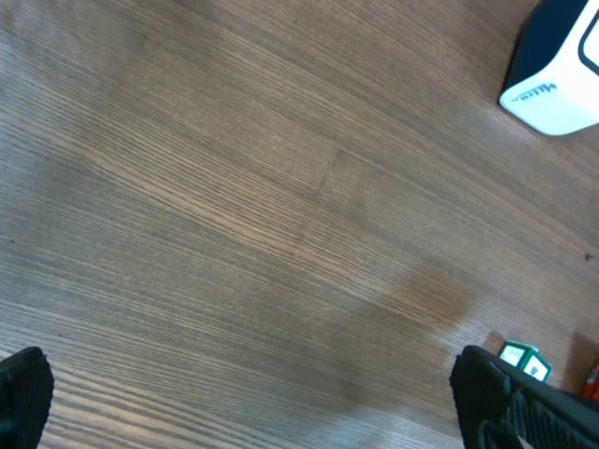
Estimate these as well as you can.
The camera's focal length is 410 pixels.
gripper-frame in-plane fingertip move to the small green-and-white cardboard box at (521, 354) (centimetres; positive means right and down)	24.2, 19.2
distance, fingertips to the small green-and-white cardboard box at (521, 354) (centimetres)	37.0
